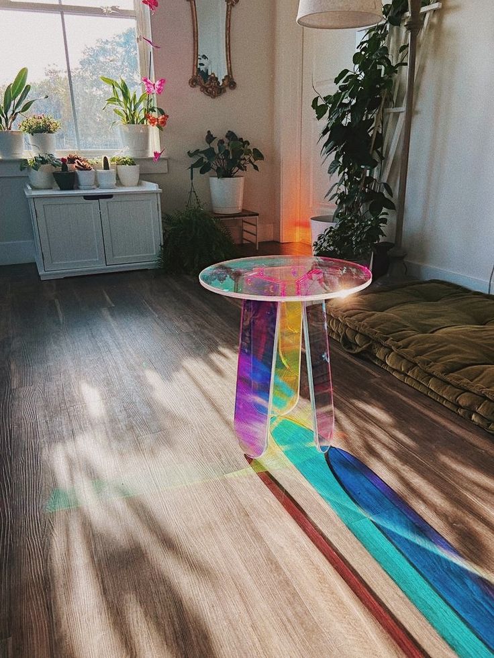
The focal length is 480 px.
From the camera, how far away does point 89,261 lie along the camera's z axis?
349 cm

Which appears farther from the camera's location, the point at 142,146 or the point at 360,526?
the point at 142,146

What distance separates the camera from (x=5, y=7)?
352 centimetres

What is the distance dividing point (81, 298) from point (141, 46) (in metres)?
2.26

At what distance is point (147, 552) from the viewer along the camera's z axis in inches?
45.3

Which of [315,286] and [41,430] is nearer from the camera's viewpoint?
[315,286]

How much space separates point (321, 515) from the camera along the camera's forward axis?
1255 millimetres

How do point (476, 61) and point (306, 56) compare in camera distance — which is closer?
point (476, 61)

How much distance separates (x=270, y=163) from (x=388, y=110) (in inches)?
61.7

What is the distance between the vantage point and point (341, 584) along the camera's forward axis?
1055 millimetres

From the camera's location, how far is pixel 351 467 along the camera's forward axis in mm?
1435

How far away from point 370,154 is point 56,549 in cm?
288

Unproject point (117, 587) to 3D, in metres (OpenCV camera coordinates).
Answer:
(-0.28, 0.57, 1.06)

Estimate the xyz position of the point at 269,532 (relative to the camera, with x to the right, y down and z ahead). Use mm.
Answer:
(56, 507, 1202)

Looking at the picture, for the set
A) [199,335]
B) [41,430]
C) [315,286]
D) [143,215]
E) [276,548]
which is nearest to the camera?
[276,548]

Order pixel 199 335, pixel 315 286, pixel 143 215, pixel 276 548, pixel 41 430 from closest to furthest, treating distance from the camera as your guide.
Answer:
pixel 276 548, pixel 315 286, pixel 41 430, pixel 199 335, pixel 143 215

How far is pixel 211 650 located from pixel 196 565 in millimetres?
210

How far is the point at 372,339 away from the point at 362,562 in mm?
1153

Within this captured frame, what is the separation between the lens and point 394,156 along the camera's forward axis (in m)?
3.25

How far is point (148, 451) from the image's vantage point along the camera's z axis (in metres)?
1.53

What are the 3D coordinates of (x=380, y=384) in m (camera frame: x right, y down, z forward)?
(0.54, 0.22, 1.94)

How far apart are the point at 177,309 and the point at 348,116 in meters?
1.89

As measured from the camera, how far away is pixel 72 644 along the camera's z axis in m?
0.94
